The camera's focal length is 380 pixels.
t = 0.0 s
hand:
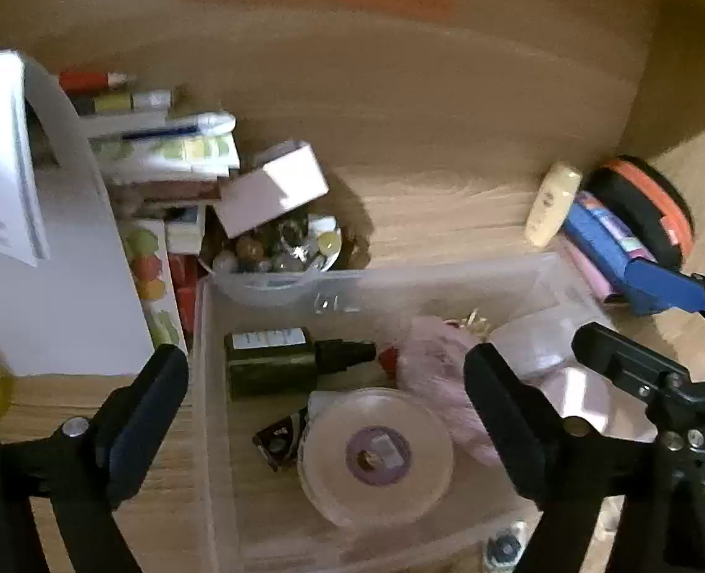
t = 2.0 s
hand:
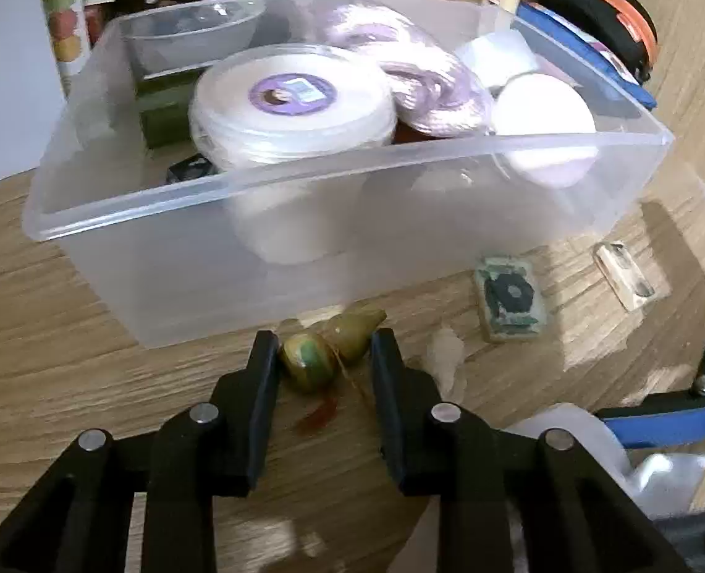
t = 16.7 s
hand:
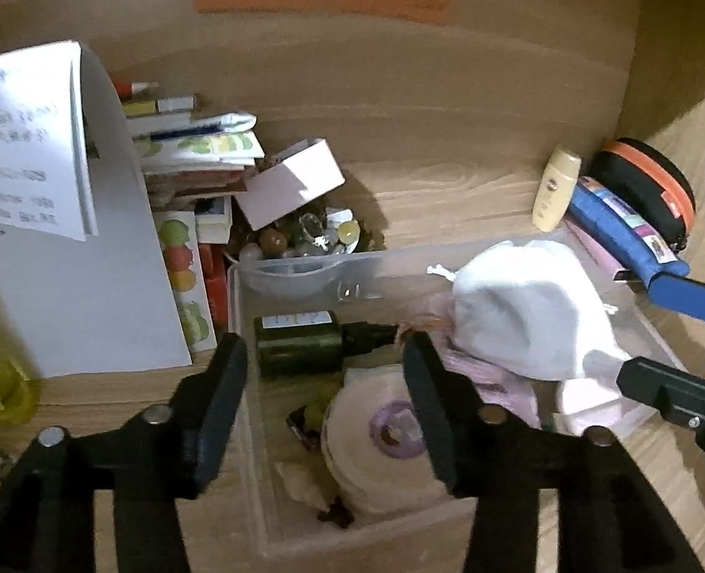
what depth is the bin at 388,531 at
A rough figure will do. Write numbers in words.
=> twelve centimetres
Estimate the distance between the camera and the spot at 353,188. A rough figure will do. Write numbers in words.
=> thirty-four centimetres
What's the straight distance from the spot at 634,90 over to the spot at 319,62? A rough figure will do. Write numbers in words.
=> forty-three centimetres
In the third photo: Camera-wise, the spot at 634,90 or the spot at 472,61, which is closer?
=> the spot at 472,61
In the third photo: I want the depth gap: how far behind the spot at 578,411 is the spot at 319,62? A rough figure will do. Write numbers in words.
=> six centimetres
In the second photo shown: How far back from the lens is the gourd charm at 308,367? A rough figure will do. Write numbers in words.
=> twelve centimetres
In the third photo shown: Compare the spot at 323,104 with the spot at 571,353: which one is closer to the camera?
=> the spot at 571,353
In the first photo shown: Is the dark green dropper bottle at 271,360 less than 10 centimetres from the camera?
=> no
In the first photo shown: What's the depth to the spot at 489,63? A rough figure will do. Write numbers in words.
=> twenty-eight centimetres
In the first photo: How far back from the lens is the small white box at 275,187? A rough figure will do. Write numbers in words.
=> twenty-three centimetres
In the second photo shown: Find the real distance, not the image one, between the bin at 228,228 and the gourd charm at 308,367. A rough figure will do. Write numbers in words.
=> five centimetres
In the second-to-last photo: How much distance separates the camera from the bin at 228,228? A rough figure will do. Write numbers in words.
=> eight centimetres
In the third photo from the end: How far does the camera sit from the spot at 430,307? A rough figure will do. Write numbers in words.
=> twenty-seven centimetres
